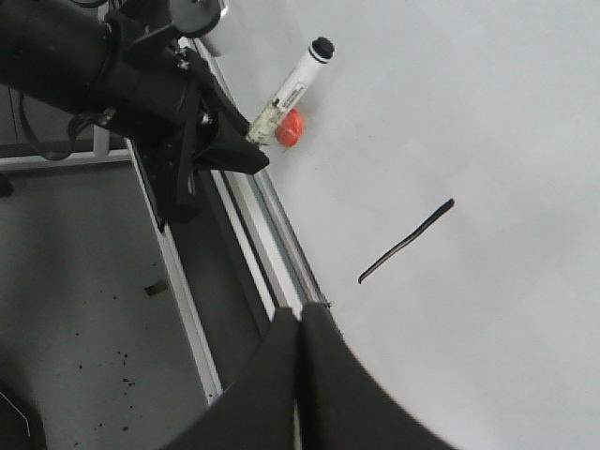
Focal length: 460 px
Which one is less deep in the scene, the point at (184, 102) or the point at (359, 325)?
the point at (184, 102)
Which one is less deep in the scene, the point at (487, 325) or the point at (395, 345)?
the point at (487, 325)
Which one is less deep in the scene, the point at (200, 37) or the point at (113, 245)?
the point at (200, 37)
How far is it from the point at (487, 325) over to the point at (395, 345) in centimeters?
around 8.0 cm
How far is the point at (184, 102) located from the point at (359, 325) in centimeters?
around 19.6 cm
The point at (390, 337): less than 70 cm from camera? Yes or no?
yes
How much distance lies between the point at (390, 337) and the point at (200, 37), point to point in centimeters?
around 21.8 cm
